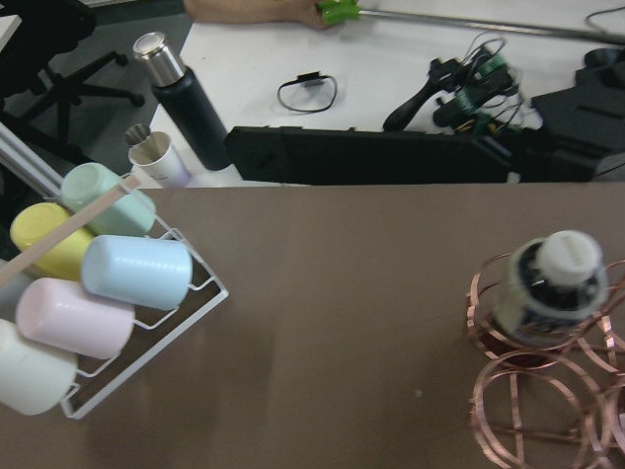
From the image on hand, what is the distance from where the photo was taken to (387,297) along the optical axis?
0.511 m

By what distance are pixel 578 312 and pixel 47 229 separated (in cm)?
46.4

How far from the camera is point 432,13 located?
3.010 ft

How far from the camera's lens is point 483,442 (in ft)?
1.350

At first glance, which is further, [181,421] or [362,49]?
[362,49]

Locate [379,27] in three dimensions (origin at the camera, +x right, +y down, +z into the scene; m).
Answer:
(0.134, -0.414, 0.919)

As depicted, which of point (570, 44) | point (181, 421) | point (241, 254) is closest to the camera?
point (181, 421)

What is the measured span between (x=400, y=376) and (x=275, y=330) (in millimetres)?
147

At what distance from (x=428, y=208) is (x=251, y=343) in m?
0.264

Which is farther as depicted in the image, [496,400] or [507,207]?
[507,207]

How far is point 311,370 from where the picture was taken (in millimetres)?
489

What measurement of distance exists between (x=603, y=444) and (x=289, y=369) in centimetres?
29.2

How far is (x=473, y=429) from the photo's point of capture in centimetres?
42.6

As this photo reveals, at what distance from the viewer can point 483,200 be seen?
1.799 feet

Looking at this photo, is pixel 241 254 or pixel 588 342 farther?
pixel 241 254

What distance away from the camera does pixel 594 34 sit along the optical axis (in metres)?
0.706

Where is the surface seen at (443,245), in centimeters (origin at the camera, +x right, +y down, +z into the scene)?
(15.1, 1.3, 52.9)

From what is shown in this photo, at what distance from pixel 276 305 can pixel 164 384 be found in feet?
0.504

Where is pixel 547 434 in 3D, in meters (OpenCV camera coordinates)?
(0.212, 0.181, 0.411)

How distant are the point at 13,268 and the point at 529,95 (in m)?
0.750

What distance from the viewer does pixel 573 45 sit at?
2.561 ft

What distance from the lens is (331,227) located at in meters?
0.576

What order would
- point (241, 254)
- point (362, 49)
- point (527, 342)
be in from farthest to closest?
point (362, 49) > point (241, 254) > point (527, 342)
